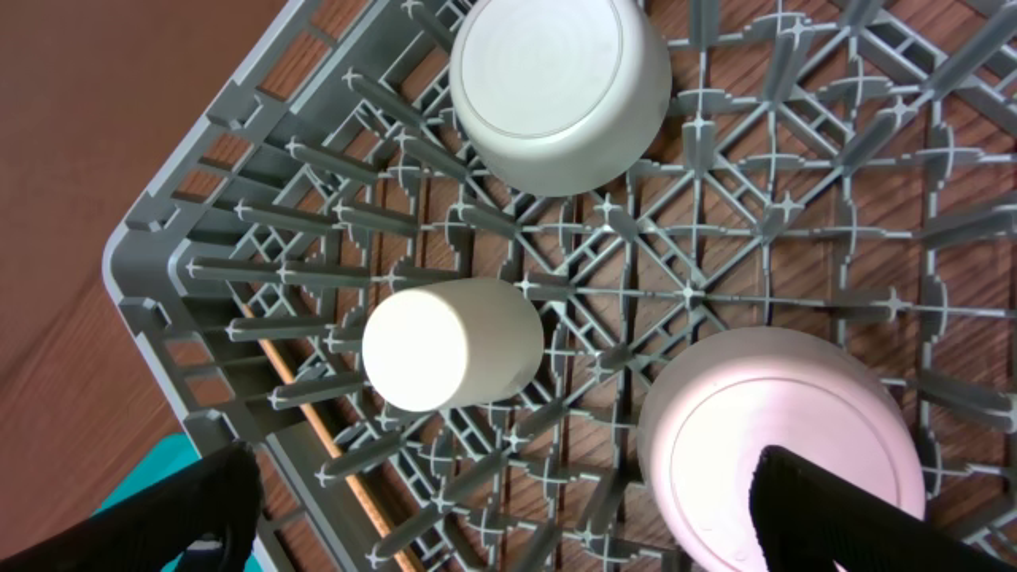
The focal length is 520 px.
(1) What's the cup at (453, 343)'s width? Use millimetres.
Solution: 60 mm
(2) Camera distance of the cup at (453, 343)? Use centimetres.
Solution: 23 cm
